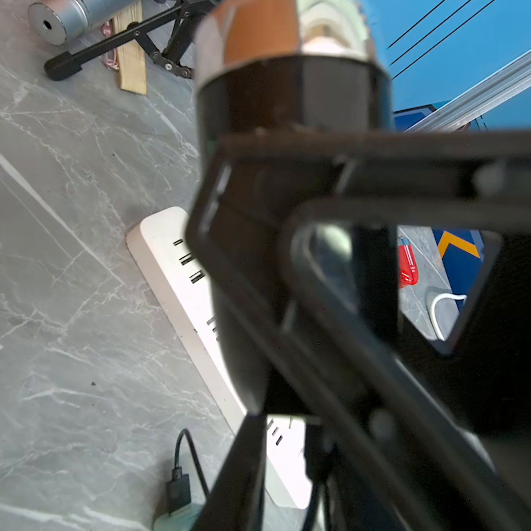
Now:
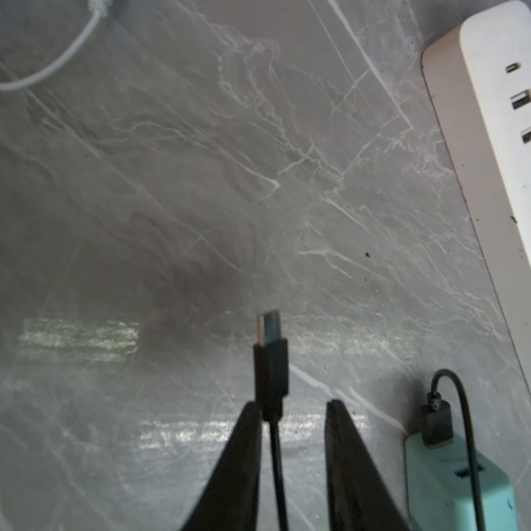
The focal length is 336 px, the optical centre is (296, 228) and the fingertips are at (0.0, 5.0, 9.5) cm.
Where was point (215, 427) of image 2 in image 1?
out of view
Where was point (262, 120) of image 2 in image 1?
out of view
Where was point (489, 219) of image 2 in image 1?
[186, 334]
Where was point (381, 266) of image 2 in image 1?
[107, 390]
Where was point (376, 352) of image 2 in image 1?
[108, 464]
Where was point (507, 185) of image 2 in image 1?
[186, 310]
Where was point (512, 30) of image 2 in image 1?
[174, 222]
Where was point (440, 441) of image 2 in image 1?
[180, 507]
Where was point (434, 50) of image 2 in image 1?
[131, 234]
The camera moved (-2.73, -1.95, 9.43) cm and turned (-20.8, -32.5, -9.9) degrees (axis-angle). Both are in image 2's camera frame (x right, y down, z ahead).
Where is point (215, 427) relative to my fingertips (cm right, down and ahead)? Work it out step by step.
Match in image 1: out of view, so can't triangulate
Estimated depth ≈ 13.6 cm
Right of the camera ≈ -3.3 cm
Down from the camera ≈ 7.6 cm
Offset = (right, down, depth) − fingertips = (-3.3, 7.6, 13.6) − (0.0, 5.0, 9.5) = (-3.3, 2.6, 4.1) cm
Between the fingers? no
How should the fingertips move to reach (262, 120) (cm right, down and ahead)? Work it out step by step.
Match in image 1: out of view, so can't triangulate
Estimated depth ≈ 13.9 cm
Right of the camera ≈ -1.4 cm
Down from the camera ≈ -4.2 cm
Offset = (right, down, depth) − fingertips = (-1.4, -4.2, 13.9) − (0.0, 5.0, 9.5) = (-1.4, -9.2, 4.4) cm
Between the fingers? no
